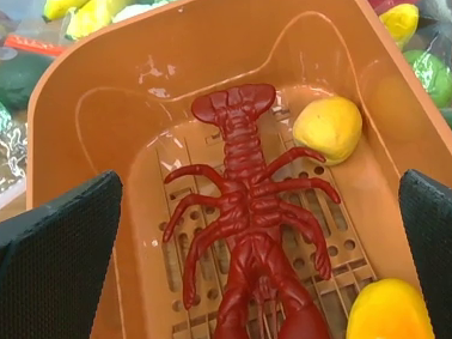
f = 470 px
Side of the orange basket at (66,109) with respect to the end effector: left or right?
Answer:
left
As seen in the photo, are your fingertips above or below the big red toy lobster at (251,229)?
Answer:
above
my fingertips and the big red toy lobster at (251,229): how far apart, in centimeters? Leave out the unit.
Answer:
24.4
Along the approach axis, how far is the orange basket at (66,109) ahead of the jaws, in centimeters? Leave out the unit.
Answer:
17.4
